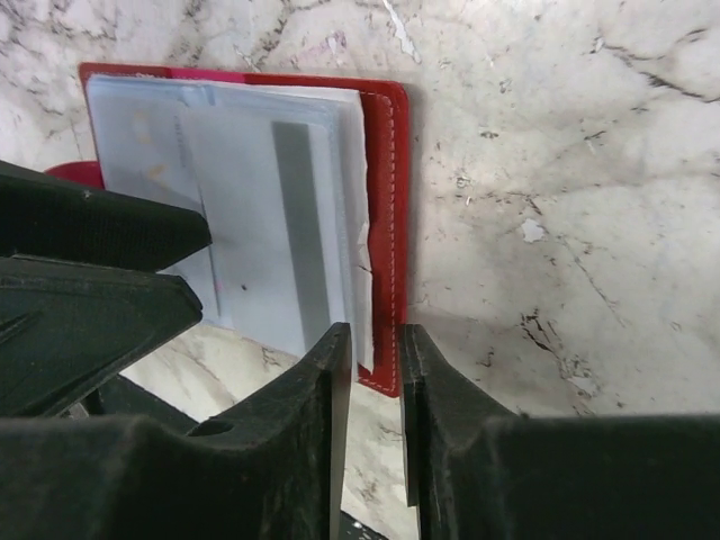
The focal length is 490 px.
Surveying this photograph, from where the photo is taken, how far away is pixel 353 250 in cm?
14.9

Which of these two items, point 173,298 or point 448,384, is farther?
point 173,298

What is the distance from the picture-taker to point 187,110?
0.167 metres

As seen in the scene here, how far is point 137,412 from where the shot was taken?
0.320 m

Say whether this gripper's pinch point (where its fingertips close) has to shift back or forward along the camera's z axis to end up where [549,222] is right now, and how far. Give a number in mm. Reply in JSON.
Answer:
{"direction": "back", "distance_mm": 29}

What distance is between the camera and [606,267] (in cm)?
11.6

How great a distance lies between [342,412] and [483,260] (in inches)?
2.22

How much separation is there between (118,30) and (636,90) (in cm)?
18.8

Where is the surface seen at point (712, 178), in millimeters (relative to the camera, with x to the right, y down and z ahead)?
(74, -19, 97)

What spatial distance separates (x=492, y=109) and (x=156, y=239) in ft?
0.395

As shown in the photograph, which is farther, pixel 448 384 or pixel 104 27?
pixel 104 27

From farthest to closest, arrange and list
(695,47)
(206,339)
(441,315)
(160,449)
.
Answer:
1. (206,339)
2. (441,315)
3. (695,47)
4. (160,449)

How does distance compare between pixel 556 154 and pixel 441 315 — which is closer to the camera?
pixel 556 154

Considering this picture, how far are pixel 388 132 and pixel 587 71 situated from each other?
5.2 cm

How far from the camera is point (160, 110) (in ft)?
0.576

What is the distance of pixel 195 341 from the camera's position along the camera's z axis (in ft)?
0.803

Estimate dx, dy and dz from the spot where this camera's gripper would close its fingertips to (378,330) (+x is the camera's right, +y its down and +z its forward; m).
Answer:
(0.001, 0.000, 0.012)

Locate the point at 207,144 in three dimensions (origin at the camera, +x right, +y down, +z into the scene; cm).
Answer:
(-5.0, -4.1, 16.6)

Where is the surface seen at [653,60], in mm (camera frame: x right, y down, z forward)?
(61, -44, 96)

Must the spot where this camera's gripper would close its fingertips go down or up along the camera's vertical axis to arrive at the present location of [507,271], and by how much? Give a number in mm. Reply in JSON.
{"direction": "up", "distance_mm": 19}

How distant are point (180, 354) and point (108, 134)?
0.114m

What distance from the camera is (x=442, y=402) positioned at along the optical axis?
3.31 inches

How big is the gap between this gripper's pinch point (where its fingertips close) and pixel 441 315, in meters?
0.021

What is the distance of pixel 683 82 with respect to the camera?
0.094 m

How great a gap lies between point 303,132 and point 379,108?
0.023m

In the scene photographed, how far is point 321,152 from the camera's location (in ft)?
0.455

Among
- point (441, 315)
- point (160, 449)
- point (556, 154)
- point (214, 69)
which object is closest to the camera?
point (160, 449)
